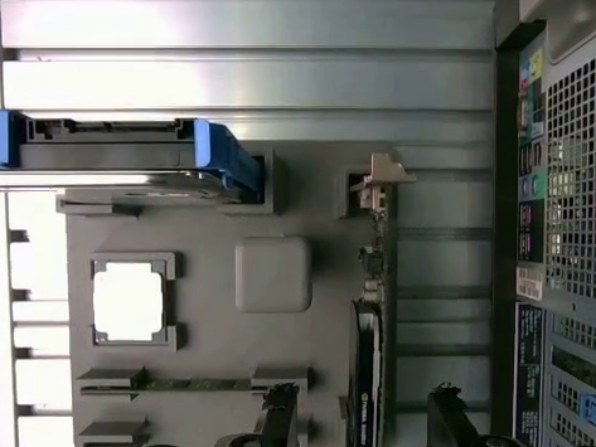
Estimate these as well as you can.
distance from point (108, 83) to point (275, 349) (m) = 0.208
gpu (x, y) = (364, 378)
